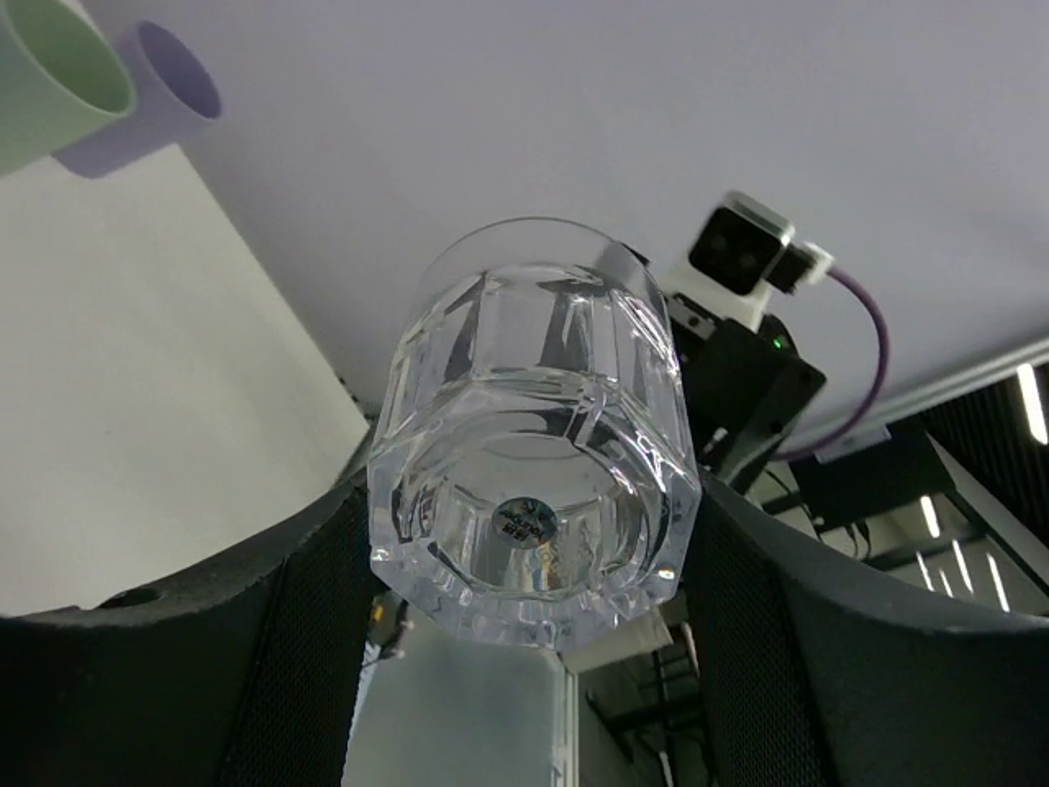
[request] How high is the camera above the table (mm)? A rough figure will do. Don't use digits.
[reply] Four hundred millimetres.
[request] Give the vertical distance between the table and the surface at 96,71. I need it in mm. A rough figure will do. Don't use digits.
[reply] One hundred thirteen millimetres.
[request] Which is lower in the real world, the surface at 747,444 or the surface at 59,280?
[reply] The surface at 59,280.
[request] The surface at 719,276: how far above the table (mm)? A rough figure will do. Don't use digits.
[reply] Four hundred thirty-four millimetres.
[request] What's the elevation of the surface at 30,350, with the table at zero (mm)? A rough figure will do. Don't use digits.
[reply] Zero millimetres.
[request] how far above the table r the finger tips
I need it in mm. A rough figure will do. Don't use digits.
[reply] Three hundred fifty-six millimetres.
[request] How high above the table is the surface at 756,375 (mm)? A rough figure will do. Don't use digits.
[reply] Four hundred twenty-eight millimetres.
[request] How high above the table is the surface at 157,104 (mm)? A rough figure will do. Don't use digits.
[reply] One hundred twelve millimetres.
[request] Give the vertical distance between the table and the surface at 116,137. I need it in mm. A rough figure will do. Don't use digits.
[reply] Sixty millimetres.
